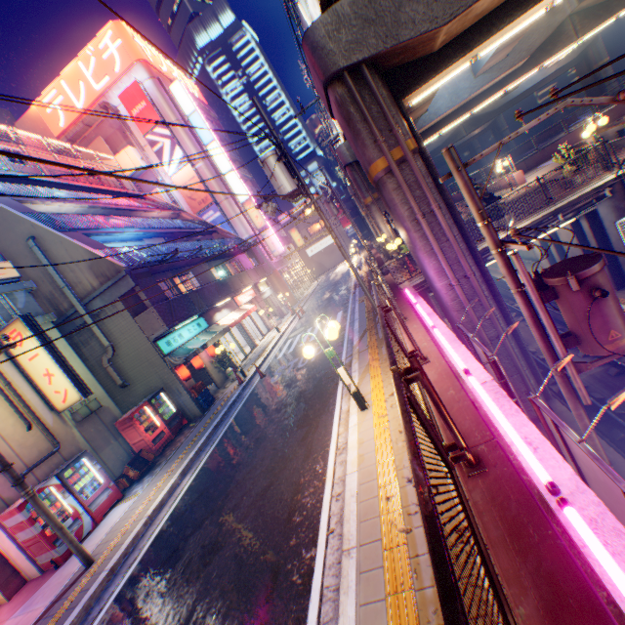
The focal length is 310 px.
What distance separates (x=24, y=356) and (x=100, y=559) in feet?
22.9

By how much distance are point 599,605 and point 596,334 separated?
4.90 meters

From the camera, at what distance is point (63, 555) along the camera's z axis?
28.6ft

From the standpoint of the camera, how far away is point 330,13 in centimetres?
892

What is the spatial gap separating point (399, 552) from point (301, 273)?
43.9 m

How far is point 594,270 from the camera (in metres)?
5.00

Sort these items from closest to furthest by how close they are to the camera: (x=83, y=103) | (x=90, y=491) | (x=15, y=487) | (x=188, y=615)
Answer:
(x=188, y=615) → (x=15, y=487) → (x=90, y=491) → (x=83, y=103)

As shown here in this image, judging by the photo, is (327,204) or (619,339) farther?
(327,204)

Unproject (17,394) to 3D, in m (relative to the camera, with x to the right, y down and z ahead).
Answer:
(-9.70, 2.68, 10.26)

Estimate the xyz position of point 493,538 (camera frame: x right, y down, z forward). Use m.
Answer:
(1.40, 1.75, 2.42)

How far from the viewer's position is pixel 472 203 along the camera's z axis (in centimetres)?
529

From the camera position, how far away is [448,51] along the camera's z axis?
9.92 metres

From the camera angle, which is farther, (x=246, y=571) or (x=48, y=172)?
(x=48, y=172)

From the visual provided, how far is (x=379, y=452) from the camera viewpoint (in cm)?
560

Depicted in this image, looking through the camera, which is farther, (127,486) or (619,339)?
(127,486)

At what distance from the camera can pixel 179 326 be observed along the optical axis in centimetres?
1538

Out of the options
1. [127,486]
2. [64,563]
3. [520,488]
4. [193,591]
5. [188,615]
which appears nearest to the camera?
[520,488]

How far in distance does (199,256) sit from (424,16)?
15.6 metres

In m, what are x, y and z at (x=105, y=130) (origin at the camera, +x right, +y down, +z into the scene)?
(-21.93, -19.34, 33.19)

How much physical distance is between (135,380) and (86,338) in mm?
2974

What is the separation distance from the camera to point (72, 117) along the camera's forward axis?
3325cm

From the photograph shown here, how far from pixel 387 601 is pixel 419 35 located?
12.4 m

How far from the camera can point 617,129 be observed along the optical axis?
48.3 ft
